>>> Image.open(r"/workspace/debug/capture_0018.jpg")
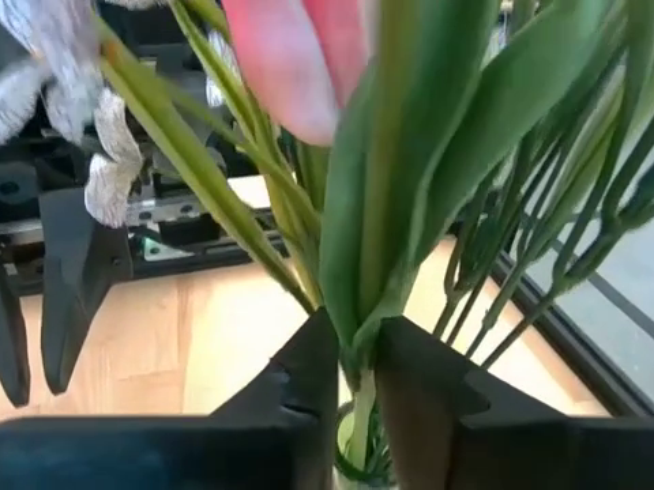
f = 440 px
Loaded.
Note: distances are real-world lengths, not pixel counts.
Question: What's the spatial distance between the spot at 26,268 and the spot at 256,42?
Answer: 15.1 cm

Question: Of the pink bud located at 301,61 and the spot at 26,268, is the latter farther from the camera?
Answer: Yes

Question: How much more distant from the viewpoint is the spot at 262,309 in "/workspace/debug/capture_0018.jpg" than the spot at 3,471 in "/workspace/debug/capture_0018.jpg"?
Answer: 36.7 cm

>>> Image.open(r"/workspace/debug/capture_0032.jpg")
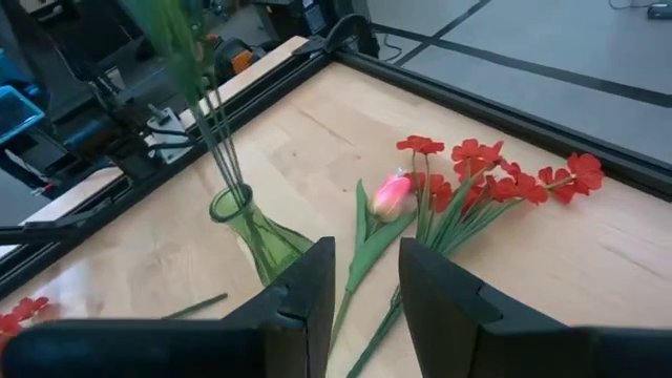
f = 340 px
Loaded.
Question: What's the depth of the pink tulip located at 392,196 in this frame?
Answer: 32.7 cm

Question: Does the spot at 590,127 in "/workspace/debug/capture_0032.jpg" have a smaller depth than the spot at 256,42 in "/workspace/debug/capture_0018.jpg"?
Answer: No

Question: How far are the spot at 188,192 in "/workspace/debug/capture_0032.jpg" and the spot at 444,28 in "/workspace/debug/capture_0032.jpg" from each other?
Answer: 243.2 cm

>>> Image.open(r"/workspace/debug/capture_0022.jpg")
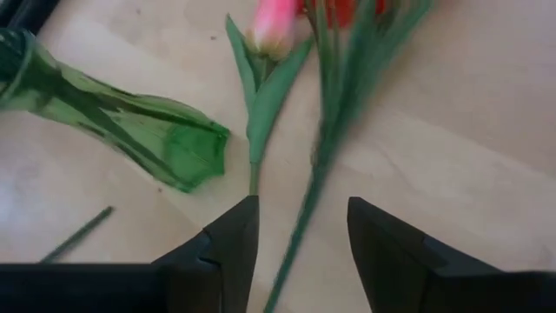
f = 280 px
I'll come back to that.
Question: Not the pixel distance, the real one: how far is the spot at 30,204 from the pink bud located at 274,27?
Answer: 29.5 cm

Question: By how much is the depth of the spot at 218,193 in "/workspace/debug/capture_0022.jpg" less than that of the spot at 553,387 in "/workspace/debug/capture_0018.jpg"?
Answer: 13.2 cm

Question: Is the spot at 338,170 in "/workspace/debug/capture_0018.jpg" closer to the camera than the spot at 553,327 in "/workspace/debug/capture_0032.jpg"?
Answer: No

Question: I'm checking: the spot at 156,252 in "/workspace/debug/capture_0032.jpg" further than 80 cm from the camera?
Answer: No

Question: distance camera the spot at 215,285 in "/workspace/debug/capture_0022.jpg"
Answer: 5.2 cm

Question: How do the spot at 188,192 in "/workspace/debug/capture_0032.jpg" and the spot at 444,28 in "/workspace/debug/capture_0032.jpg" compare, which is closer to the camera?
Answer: The spot at 188,192 in "/workspace/debug/capture_0032.jpg"

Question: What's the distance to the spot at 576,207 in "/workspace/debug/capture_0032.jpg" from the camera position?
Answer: 29.9 cm

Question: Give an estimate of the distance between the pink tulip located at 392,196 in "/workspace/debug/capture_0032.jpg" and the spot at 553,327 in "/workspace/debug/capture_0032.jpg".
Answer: 27.2 cm

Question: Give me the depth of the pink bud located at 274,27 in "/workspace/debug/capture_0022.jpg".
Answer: 18.7 cm

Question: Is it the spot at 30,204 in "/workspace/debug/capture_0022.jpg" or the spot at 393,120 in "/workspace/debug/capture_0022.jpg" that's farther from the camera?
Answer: The spot at 30,204 in "/workspace/debug/capture_0022.jpg"

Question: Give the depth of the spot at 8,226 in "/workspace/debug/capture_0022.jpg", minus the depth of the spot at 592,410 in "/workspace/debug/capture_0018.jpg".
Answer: -4.7 cm

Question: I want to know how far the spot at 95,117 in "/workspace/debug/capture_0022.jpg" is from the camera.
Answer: 13.4 cm

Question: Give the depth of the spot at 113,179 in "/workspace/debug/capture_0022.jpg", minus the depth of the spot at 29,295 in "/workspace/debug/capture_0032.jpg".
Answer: -22.8 cm

